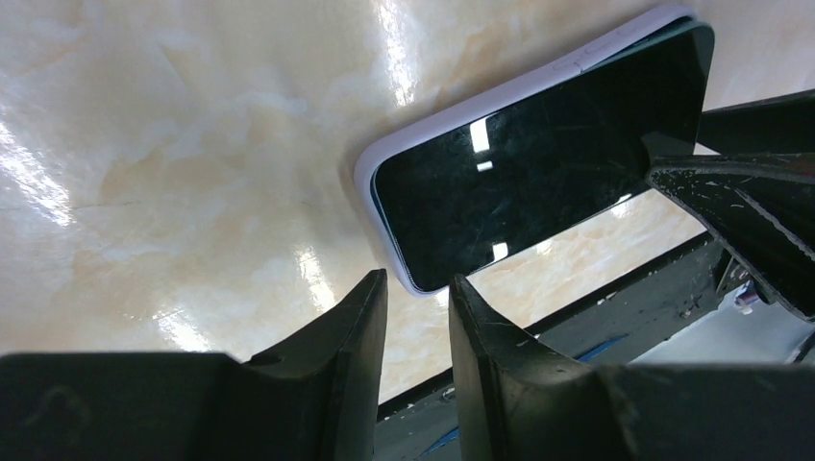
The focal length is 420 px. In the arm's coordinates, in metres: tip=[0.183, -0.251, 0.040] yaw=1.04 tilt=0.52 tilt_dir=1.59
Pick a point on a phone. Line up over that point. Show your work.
Phone: pixel (480, 187)
Going straight down, the gripper lands at: (394, 257)
Error right in the picture: about 0.036 m
Error up in the picture: about 0.024 m
Picture right, in the arm's axes = (cos(yaw), sin(yaw)) = (cos(1.04), sin(1.04)) = (0.506, 0.862)
Picture up, in the arm's axes = (-sin(yaw), cos(yaw)) = (-0.862, 0.506)
Move = error right * picture right + error up * picture up = 0.036 * (0.506, 0.862) + 0.024 * (-0.862, 0.506) = (-0.002, 0.043) m
Target = tip + move = (0.183, -0.251) + (-0.002, 0.043) = (0.181, -0.208) m
Length of the move = sqrt((-0.002)^2 + 0.043^2) = 0.043 m
Lined up to begin with (within 0.02 m)? 0.043 >= 0.02, so no
